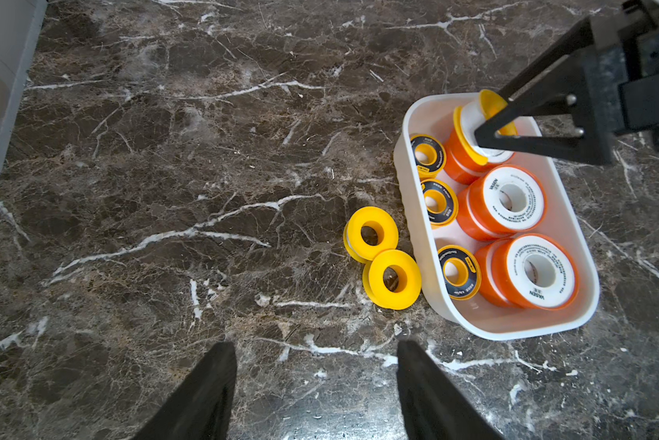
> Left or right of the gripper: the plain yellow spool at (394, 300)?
Right
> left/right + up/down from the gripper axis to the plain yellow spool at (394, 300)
Right: 8.3 cm, down: 11.9 cm
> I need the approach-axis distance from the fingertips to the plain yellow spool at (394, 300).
14.0 cm
